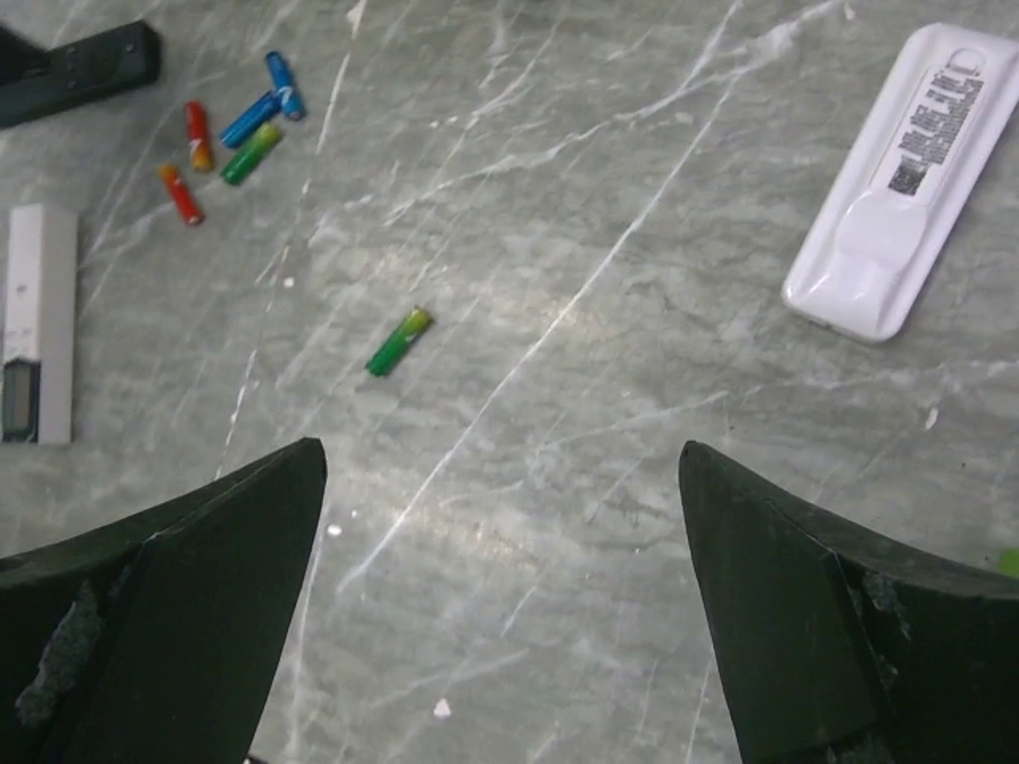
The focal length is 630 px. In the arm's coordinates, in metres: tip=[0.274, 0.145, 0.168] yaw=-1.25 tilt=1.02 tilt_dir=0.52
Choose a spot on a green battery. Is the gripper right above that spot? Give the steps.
Green battery: pixel (419, 319)
Going straight down, the gripper lands at: (615, 453)
Gap right in the picture ≈ -0.098 m
Gap up in the picture ≈ 0.069 m
Picture right, in the arm's axes = (cos(yaw), sin(yaw)) = (cos(-1.25), sin(-1.25)) = (0.315, -0.949)
Picture up, in the arm's axes = (-sin(yaw), cos(yaw)) = (0.949, 0.315)
Move = gap right × picture right + gap up × picture up = -0.098 × (0.315, -0.949) + 0.069 × (0.949, 0.315) = (0.035, 0.115) m
Goal = tip + move = (0.274, 0.145) + (0.035, 0.115) = (0.309, 0.260) m
Distance to move = √(0.035² + 0.115²) = 0.120 m
Lined up (within 0.02 m)? 0.120 ≥ 0.02, so no
